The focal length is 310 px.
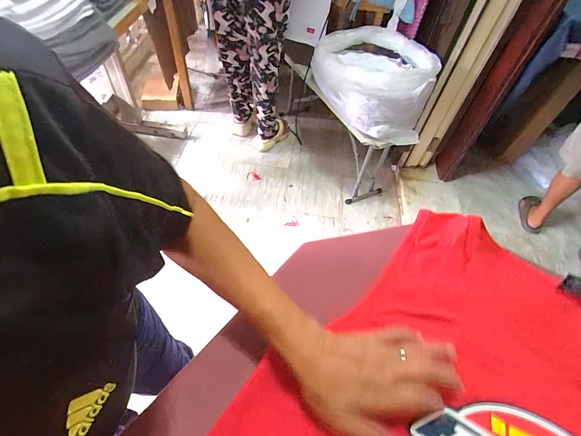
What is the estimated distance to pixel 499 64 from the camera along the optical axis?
4.445 feet

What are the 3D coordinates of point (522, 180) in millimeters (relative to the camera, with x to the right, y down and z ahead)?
(1212, -197, 1639)

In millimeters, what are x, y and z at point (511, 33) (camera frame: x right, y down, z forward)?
(878, -732, 1247)

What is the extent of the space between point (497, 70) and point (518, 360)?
56.87 inches

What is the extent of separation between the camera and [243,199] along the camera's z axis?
64.47 inches

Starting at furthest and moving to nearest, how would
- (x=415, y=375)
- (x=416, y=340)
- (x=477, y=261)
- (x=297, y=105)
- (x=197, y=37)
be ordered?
(x=197, y=37), (x=297, y=105), (x=477, y=261), (x=416, y=340), (x=415, y=375)

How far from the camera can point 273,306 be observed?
1.088 ft

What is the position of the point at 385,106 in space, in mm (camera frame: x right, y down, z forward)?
(369, -434, 1219)

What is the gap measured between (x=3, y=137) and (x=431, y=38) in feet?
6.236

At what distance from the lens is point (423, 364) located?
1.038ft

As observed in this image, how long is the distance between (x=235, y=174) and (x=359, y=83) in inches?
31.64

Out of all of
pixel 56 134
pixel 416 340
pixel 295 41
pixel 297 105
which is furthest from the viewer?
pixel 297 105

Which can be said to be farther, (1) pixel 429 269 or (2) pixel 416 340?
(1) pixel 429 269

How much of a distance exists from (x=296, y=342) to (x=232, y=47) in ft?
4.894

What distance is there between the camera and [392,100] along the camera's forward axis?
1.200 m

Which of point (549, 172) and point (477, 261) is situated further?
point (549, 172)

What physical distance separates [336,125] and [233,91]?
2.092ft

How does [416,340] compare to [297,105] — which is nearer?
[416,340]

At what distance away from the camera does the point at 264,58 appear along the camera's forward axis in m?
1.430

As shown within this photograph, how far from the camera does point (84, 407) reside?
0.600ft

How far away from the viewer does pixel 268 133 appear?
1.723 meters

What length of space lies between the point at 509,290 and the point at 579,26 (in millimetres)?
1265

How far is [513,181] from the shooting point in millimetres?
1651
